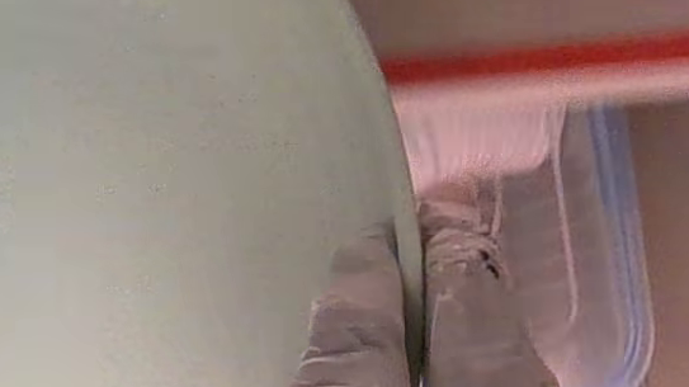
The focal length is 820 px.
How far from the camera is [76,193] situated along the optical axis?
17.0 centimetres

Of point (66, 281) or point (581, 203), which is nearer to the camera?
point (66, 281)

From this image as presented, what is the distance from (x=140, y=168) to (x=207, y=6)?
3.5cm

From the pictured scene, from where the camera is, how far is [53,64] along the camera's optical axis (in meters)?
0.17

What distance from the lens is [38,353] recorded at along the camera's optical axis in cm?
16.6

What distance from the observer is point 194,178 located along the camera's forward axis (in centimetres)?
16.4

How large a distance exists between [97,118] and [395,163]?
0.07 m

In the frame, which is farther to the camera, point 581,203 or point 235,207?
point 581,203

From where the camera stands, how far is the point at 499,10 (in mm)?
200

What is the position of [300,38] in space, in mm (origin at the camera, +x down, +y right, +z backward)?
(-28, -8, -154)

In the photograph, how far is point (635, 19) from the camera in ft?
0.65

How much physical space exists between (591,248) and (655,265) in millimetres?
40

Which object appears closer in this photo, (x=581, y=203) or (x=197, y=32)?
(x=197, y=32)

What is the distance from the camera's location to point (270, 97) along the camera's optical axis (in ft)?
0.52

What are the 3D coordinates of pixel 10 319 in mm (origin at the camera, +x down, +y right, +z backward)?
(26, -70, -168)

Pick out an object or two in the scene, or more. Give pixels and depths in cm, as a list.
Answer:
- red-edged shelf (682, 39): 19.7 cm

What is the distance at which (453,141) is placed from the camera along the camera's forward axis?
1.348 feet
